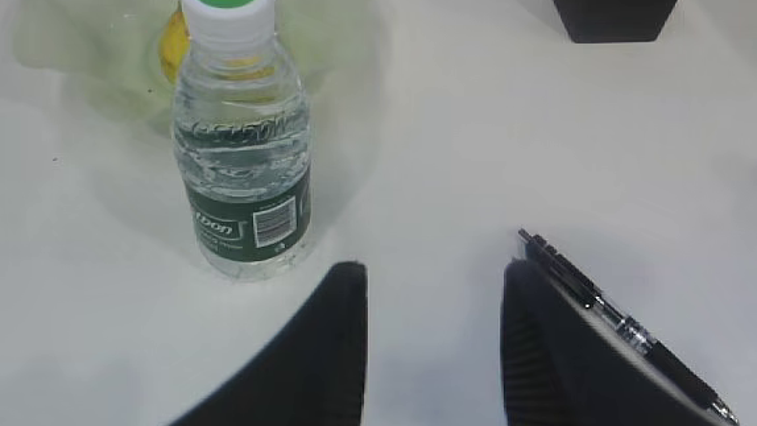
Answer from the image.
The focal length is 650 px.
the bottle L-R distance from jaws = Left: 7.5 cm
the black pen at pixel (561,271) L-R distance from jaws = Right: 7.5 cm
the black pen camera distance = 36.9 cm
